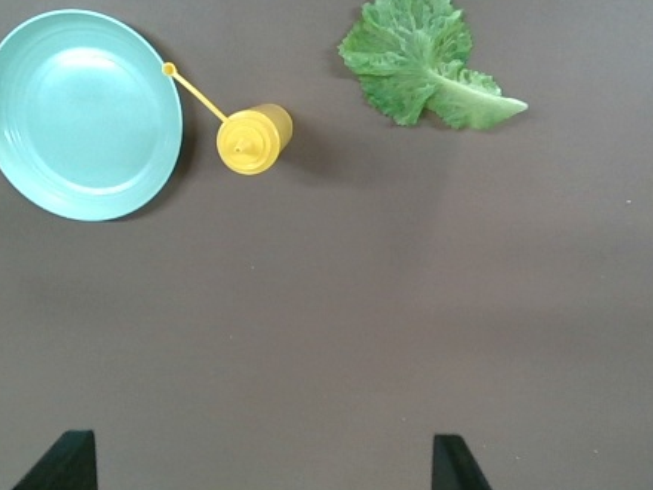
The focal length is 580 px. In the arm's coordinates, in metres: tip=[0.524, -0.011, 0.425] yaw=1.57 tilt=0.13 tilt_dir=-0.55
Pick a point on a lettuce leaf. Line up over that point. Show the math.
Lettuce leaf: pixel (408, 46)
Going straight down, the gripper lands at: (322, 201)
Offset right in the picture ≈ 0.080 m
Offset up in the picture ≈ 0.146 m
Picture right, in the arm's axes = (cos(yaw), sin(yaw)) = (cos(1.57), sin(1.57)) = (0.001, 1.000)
Picture up, in the arm's axes = (-sin(yaw), cos(yaw)) = (-1.000, 0.001)
Move = offset right × picture right + offset up × picture up = 0.080 × (0.001, 1.000) + 0.146 × (-1.000, 0.001) = (-0.146, 0.080) m
Target = tip + move = (0.524, -0.011) + (-0.146, 0.080) = (0.378, 0.069) m
Length of the move = √((-0.146)² + 0.080²) = 0.166 m
Lined up already (within 0.02 m)? 0.166 ≥ 0.02, so no
